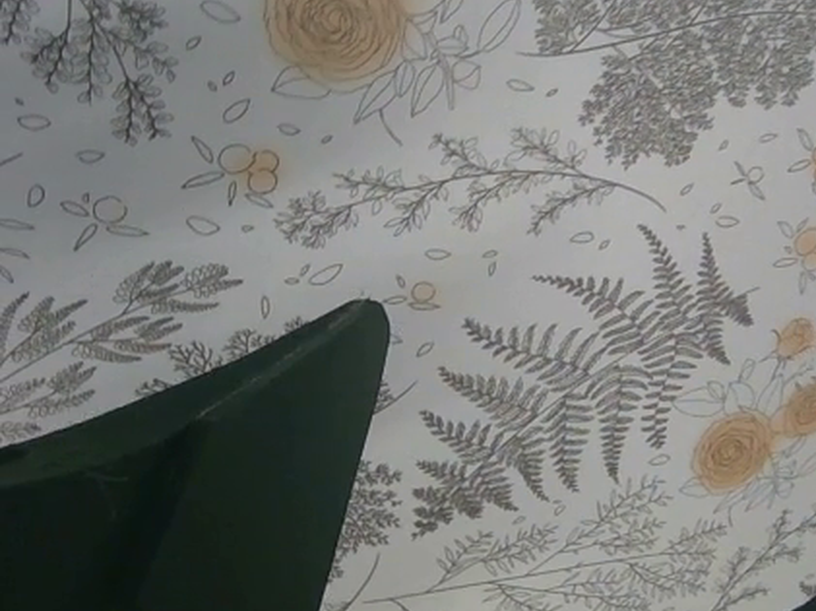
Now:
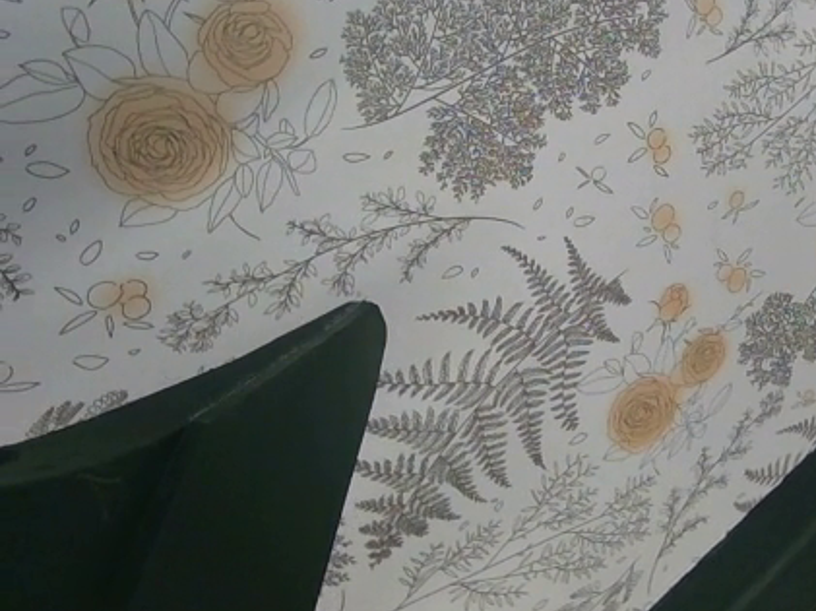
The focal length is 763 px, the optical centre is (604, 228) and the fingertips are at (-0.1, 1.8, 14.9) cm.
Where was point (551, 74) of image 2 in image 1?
[735, 54]
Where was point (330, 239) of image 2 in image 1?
[470, 165]
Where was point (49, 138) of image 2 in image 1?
out of view
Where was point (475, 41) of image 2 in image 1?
out of view
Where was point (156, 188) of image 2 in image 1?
[317, 61]
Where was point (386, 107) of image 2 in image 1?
[564, 42]
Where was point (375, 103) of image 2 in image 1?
[553, 34]
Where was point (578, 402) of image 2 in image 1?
[670, 419]
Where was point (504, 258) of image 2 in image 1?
[638, 239]
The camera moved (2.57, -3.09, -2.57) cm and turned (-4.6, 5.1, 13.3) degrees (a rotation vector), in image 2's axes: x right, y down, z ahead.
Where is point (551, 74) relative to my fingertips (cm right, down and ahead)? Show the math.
Match in image 1: (735, 54)
Lens distortion: small
Without the rotation = (735, 54) rotated by (4.6, -5.1, -13.3) degrees = (618, -28)
Disparity in y = -28 - 74 = -102 px
Pixels from centre = -28 - 228 = -256 px
Depth = (focal length · move down - pixels from centre · move ahead) / disparity = (763 · (-3.09) - (-256) · (-2.57)) / (-102) = (-2357.67 - 657.92) / (-102) = -3015.59 / (-102) = 29.6 cm
Right of the camera = (x - centre x) · depth / focal length = (551 - 604) · 29.6 / 763 = -2.1 cm
Down from the camera = (y - centre y) · depth / focal length = (74 - 228) · 29.6 / 763 = -6.0 cm
Offset = (right, down, depth) - fingertips = (-2.1, -6.0, 29.6) - (-0.1, 1.8, 14.9) = (-2.0, -7.8, 14.7) cm
Would the fingertips close on that exact spot? no
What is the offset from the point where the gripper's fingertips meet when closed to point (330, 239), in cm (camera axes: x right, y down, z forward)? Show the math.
Match in image 1: (470, 165)
Lens distortion: small
Without the rotation = (470, 165) rotated by (4.6, -5.1, -13.3) degrees = (379, 143)
Disparity in y = 143 - 239 = -96 px
Pixels from centre = 143 - 228 = -85 px
Depth = (focal length · move down - pixels from centre · move ahead) / disparity = (763 · (-3.09) - (-85) · (-2.57)) / (-96) = (-2357.67 - 218.45) / (-96) = -2576.12 / (-96) = 26.8 cm
Right of the camera = (x - centre x) · depth / focal length = (330 - 604) · 26.8 / 763 = -9.6 cm
Down from the camera = (y - centre y) · depth / focal length = (239 - 228) · 26.8 / 763 = 0.4 cm
Offset = (right, down, depth) - fingertips = (-9.6, 0.4, 26.8) - (-0.1, 1.8, 14.9) = (-9.5, -1.4, 11.9) cm
Would the fingertips close on that exact spot? no
